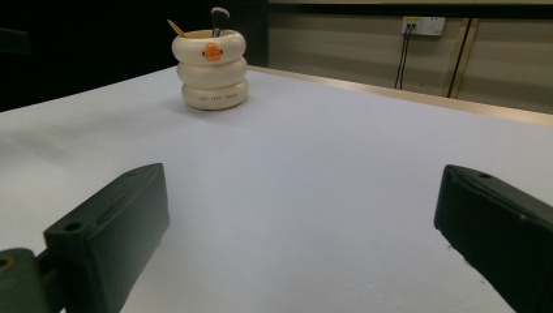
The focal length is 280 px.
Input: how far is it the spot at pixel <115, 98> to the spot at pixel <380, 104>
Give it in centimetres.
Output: 43.4 centimetres
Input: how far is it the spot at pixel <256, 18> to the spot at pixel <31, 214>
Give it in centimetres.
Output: 132.1 centimetres
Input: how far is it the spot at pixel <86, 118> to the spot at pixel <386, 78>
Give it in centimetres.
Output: 141.0 centimetres
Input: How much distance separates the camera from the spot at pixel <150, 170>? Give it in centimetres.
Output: 8.2 centimetres
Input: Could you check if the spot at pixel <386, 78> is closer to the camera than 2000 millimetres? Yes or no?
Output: yes
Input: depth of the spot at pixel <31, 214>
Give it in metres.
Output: 0.237 metres
